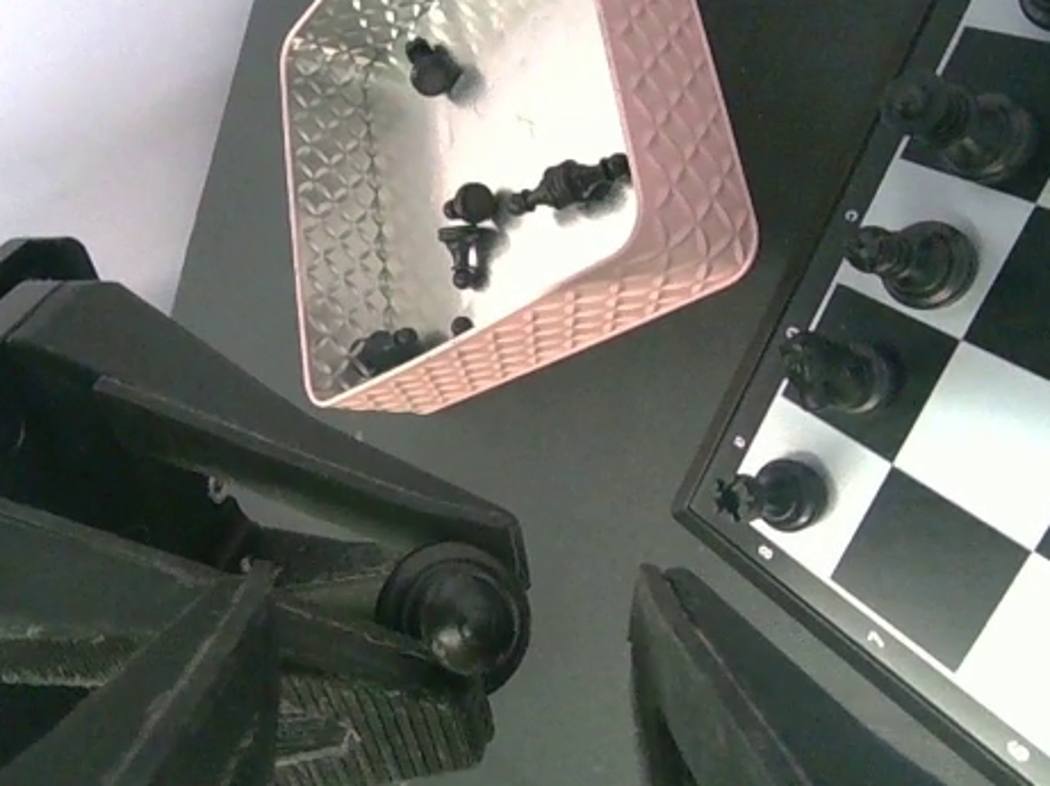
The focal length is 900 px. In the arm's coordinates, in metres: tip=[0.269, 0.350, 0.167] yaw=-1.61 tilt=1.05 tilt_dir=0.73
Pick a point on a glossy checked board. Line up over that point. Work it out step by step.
Glossy checked board: pixel (989, 547)
Going straight down, the gripper lands at: (491, 612)
Gap right in the image ≈ 0.000 m
Gap up in the image ≈ 0.003 m
Image right, in the arm's axes = (cos(yaw), sin(yaw)) = (cos(-1.61), sin(-1.61)) = (-0.039, -0.999)
Image up, in the arm's axes = (-sin(yaw), cos(yaw)) = (0.999, -0.039)
Move = gap right × image right + gap up × image up = 0.000 × (-0.039, -0.999) + 0.003 × (0.999, -0.039) = (0.003, 0.000) m
New position = tip + move = (0.269, 0.350) + (0.003, 0.000) = (0.272, 0.350) m
Distance to move = √(0.003² + 0.000²) = 0.003 m
Lined up before moving (within 0.02 m)? 0.003 < 0.02, so yes
